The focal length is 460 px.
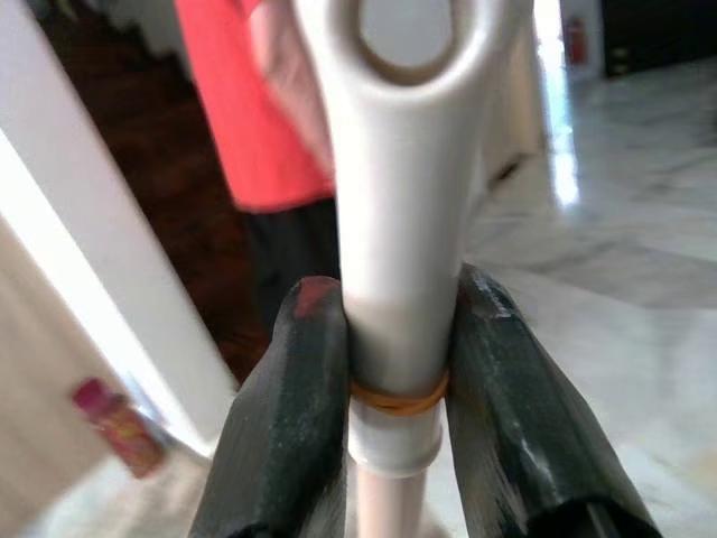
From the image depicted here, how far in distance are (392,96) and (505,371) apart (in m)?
0.04

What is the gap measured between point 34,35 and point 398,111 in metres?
1.03

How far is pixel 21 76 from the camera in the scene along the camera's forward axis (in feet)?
2.63

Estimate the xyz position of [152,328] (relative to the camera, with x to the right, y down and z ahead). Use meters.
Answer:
(-0.446, 0.128, 0.982)

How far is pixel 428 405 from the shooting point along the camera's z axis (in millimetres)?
87

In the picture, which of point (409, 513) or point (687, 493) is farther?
point (687, 493)

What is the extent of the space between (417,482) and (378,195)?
8.6 cm

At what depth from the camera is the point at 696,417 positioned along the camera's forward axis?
911 mm

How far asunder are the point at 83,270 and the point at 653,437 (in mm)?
1183

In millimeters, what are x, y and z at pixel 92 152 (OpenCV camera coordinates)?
(-509, -223, 866)

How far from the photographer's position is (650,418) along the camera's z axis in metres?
0.94

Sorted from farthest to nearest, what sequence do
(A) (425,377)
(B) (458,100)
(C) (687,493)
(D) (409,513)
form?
1. (C) (687,493)
2. (D) (409,513)
3. (A) (425,377)
4. (B) (458,100)

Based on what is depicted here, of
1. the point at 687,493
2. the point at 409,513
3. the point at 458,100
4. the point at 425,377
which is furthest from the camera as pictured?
the point at 687,493

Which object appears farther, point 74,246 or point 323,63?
point 74,246

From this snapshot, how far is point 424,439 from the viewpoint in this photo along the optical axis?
0.10 meters

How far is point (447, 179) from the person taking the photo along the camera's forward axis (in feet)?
0.21

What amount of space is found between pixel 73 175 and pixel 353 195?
37.95 inches

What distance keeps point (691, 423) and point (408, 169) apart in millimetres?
1115

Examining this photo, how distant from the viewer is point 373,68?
0.06 m

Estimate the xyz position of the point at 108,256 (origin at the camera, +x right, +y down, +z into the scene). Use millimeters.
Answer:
(-499, -27, 901)

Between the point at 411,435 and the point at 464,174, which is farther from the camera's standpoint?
the point at 411,435

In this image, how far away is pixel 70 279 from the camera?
3.312ft

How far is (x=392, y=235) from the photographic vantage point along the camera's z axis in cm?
6.8
